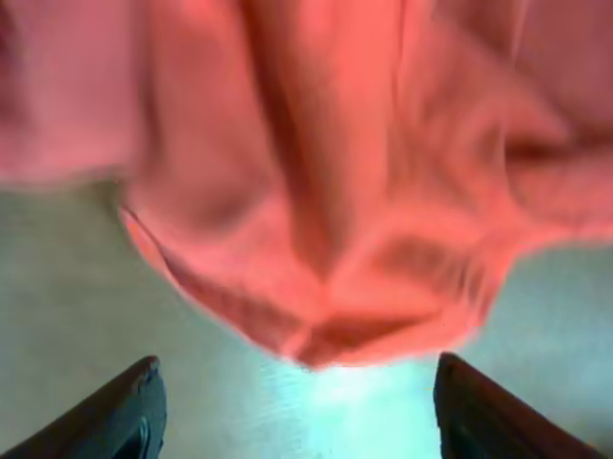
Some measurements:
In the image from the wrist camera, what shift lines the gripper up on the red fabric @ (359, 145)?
22 mm right; 33 mm up
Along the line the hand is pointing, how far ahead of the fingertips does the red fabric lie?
79 mm
